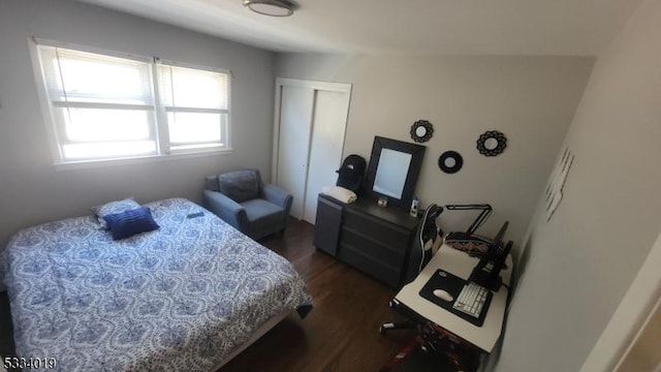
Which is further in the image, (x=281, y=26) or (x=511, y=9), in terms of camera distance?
(x=281, y=26)

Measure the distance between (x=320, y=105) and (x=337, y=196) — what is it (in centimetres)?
133

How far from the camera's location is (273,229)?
3.37 metres

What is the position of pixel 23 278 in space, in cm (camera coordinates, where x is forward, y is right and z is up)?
(170, -201, -60)

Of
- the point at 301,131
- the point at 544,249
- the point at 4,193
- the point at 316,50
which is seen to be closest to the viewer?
the point at 544,249

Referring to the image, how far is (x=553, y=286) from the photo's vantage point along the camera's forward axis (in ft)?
2.73

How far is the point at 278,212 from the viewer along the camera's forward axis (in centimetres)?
335

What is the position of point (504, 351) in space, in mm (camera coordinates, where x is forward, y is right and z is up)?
(1204, 808, -769)

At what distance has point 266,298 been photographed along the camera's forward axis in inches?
72.9

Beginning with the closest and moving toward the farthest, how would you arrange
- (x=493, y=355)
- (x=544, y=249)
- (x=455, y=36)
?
1. (x=544, y=249)
2. (x=493, y=355)
3. (x=455, y=36)

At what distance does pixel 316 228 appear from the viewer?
3.22 metres

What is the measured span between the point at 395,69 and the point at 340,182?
141 cm

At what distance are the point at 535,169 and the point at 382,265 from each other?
1.62 metres

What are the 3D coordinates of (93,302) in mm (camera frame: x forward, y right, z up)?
(1605, -1467, -719)

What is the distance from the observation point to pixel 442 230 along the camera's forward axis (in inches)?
107

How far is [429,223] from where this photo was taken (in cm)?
203

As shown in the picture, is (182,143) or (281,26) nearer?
(281,26)

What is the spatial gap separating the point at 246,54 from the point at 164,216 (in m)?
2.25

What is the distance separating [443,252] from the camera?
7.26 feet

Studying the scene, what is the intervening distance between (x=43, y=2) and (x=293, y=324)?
325cm

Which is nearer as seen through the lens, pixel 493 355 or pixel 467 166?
pixel 493 355

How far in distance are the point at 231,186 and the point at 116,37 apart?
1853 millimetres

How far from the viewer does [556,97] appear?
2.03 meters
